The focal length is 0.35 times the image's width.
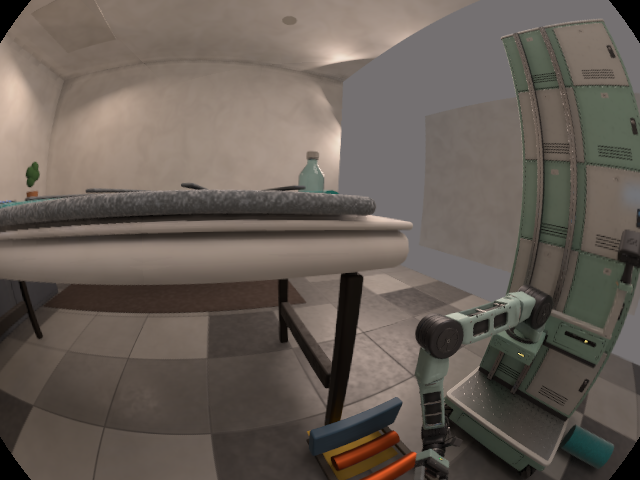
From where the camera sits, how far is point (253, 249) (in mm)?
370

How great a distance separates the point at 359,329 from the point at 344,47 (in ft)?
10.79

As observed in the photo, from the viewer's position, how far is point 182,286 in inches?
73.75

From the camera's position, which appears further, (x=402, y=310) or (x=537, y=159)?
(x=402, y=310)

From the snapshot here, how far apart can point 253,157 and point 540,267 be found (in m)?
3.28

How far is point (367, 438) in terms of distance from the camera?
0.62m

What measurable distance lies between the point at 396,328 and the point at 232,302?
129.2cm

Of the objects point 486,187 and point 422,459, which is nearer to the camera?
point 422,459

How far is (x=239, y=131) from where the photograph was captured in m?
2.84

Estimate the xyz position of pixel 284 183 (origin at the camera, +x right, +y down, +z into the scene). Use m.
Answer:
(-0.527, -0.839, 3.263)

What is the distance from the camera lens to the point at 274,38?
205.4 centimetres

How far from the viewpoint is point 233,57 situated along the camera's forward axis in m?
2.40

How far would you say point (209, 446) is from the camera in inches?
20.13

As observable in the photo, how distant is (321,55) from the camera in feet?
8.15

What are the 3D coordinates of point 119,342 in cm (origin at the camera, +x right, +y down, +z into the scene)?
(-124.8, 63.8, 91.1)

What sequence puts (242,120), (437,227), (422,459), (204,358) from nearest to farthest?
(422,459) < (204,358) < (242,120) < (437,227)

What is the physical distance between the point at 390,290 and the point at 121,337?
234.2cm

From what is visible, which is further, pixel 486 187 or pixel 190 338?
pixel 486 187

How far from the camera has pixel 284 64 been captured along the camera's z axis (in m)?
2.74

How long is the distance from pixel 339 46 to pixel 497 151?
10.006 feet

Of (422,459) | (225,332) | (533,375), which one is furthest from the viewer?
(225,332)

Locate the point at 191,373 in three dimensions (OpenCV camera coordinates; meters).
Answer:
(-0.652, 0.677, 0.880)

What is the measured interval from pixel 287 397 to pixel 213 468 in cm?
47.9
